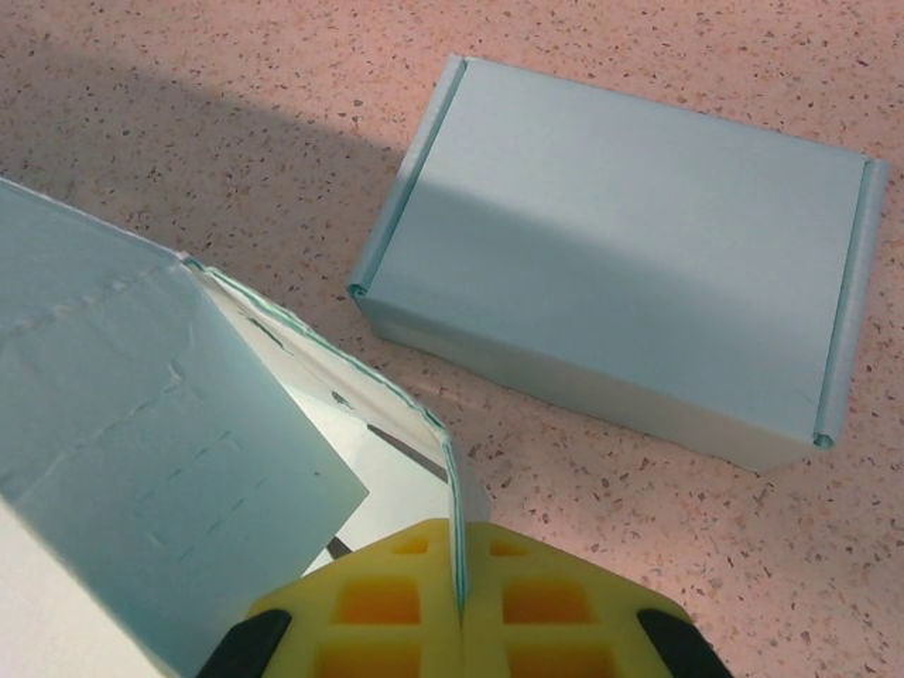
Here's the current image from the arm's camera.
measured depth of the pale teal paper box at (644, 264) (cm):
17.4
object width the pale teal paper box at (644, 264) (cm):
15.1
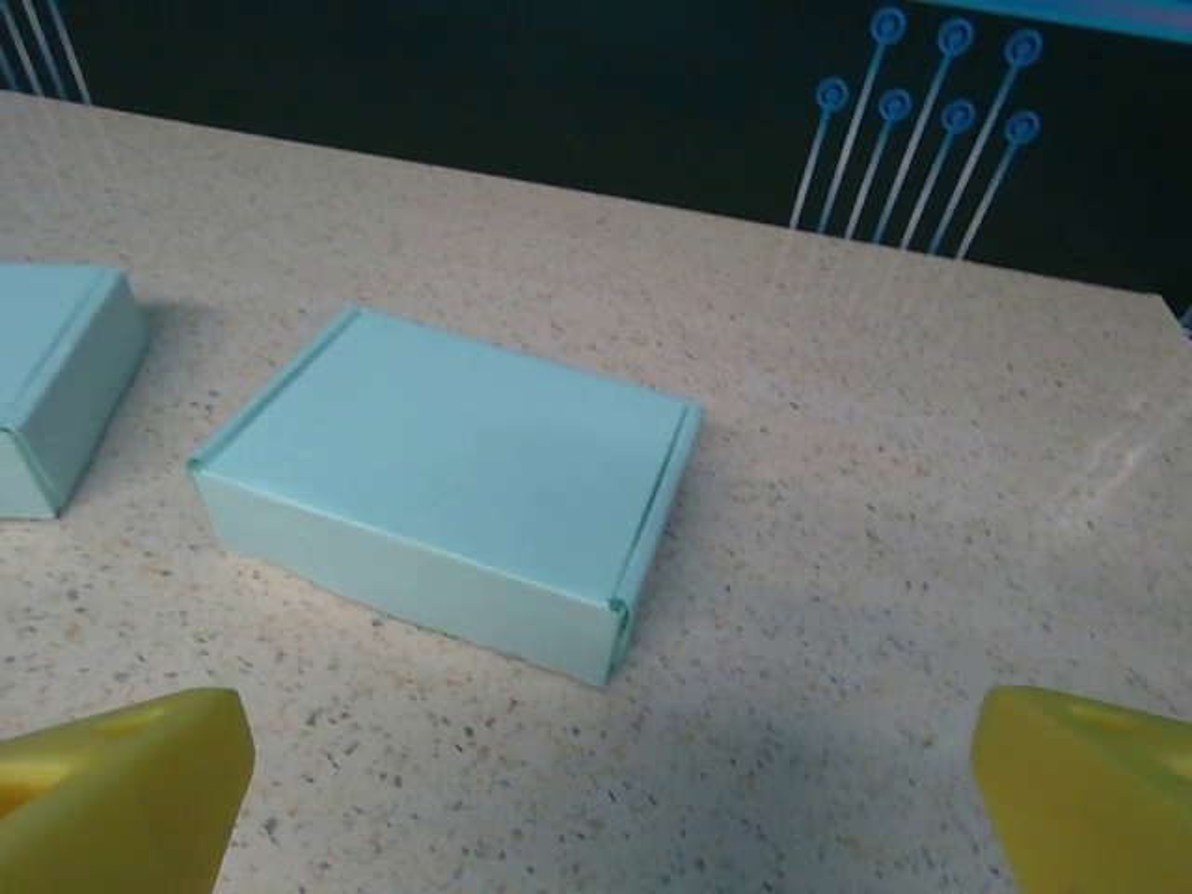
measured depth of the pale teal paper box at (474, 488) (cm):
24.0
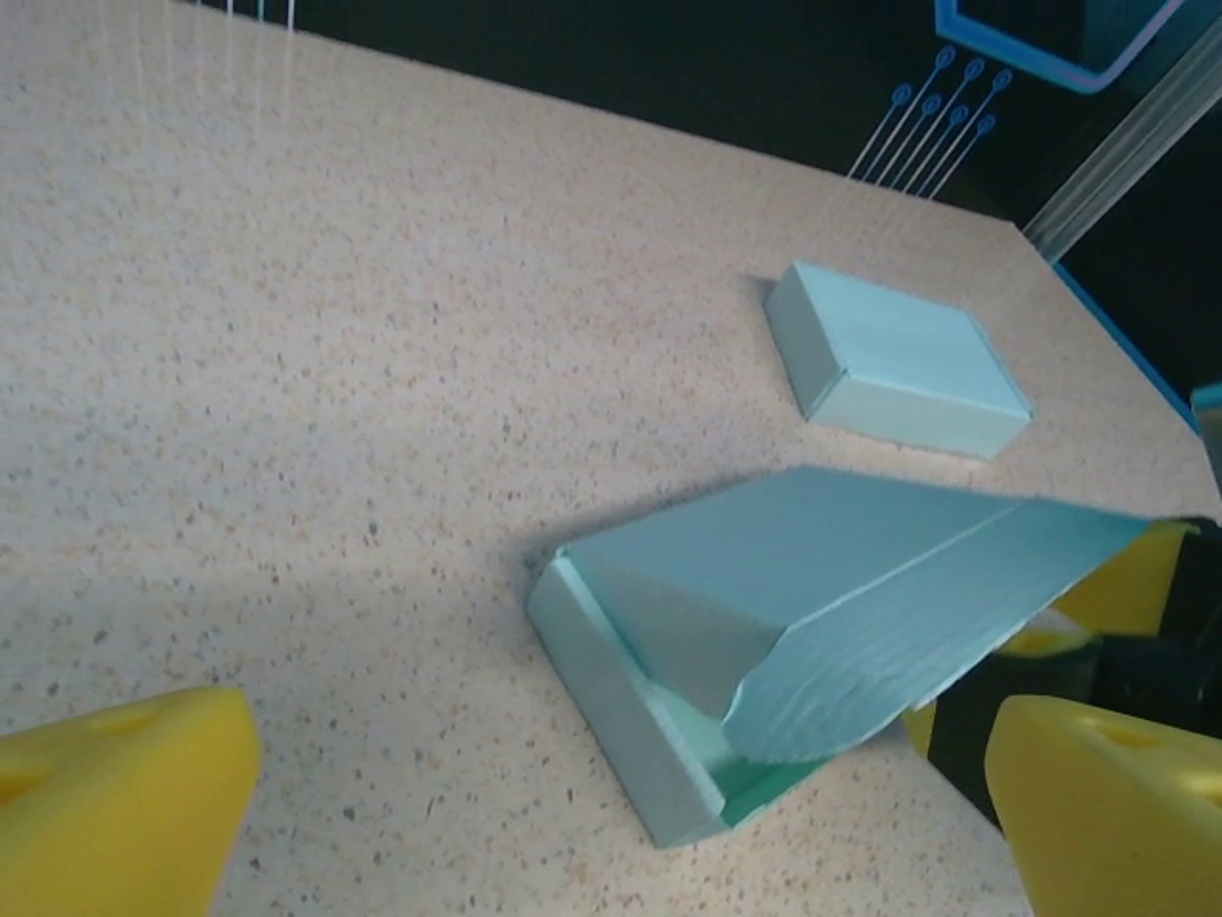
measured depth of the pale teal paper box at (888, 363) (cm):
44.2
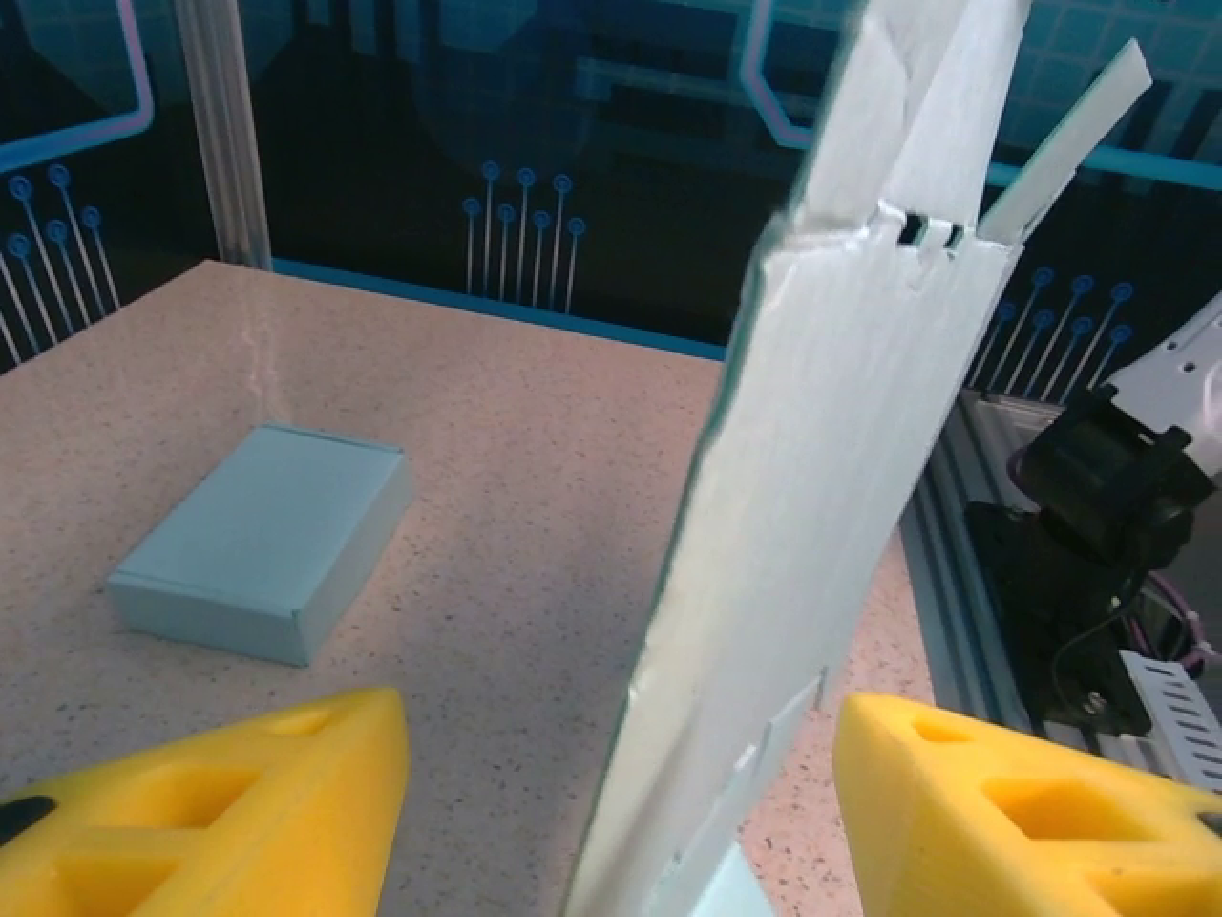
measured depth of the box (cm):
40.1
